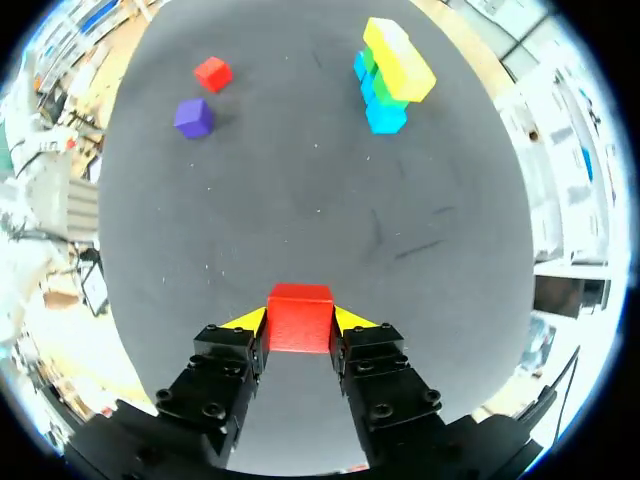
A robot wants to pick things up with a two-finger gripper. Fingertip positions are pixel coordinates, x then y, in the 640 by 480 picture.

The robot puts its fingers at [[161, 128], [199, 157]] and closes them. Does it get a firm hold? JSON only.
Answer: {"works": false, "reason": "slips"}

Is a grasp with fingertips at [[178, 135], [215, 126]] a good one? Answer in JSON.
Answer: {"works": true}

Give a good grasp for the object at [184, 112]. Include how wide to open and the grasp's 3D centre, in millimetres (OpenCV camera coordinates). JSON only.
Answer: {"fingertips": [[172, 152], [223, 96]], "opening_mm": 84, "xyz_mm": [-118, -119, 184]}

